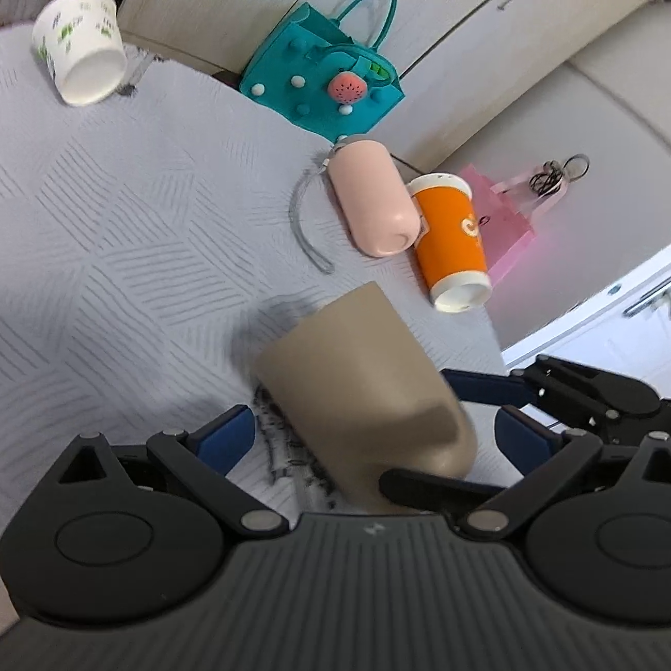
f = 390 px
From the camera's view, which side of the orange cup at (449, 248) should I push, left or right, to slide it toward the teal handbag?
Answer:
Right
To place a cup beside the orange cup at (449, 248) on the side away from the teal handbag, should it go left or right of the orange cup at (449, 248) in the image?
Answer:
Right
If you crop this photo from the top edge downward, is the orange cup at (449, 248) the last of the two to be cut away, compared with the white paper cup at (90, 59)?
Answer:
Yes
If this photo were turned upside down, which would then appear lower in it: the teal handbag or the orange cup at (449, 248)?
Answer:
The teal handbag
